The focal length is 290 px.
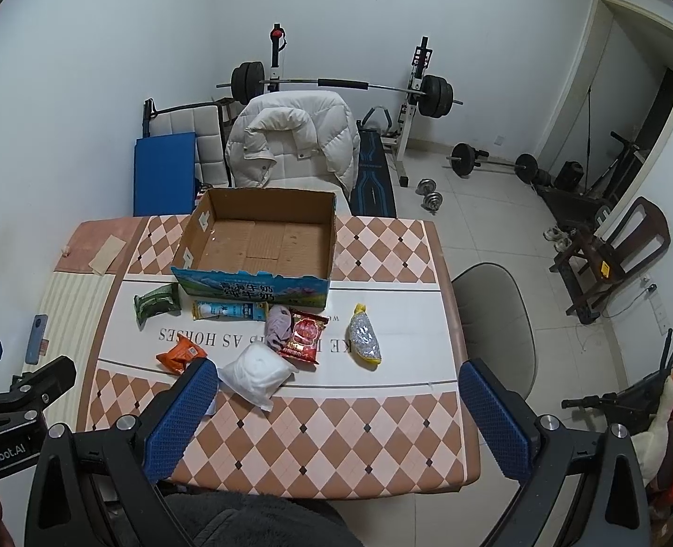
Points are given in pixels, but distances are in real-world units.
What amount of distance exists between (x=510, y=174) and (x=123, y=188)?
9.939 ft

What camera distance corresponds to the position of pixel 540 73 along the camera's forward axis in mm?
1445

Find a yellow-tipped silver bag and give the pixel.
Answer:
(365,334)

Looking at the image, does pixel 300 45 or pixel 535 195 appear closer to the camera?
pixel 300 45

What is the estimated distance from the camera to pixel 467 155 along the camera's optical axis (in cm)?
194.7

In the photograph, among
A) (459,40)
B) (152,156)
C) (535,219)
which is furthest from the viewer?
(535,219)

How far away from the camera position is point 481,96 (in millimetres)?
1737

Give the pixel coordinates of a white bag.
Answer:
[258, 373]

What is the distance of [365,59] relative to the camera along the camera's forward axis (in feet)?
5.11

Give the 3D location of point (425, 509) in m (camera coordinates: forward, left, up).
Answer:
(0.899, -0.384, -1.024)

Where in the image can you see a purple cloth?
[277,325]

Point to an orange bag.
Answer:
[179,355]

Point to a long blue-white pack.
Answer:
(230,311)

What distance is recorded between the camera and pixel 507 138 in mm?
2041

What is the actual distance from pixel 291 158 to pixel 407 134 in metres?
1.13

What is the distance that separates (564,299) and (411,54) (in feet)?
6.56

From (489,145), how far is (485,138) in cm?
9.4

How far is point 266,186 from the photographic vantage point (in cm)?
114.4

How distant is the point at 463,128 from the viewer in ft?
6.61

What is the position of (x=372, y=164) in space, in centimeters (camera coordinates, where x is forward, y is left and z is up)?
(190.7, -25.1, 76.1)

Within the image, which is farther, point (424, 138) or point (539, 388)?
point (424, 138)

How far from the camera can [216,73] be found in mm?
1535

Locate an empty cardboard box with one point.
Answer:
[255,239]
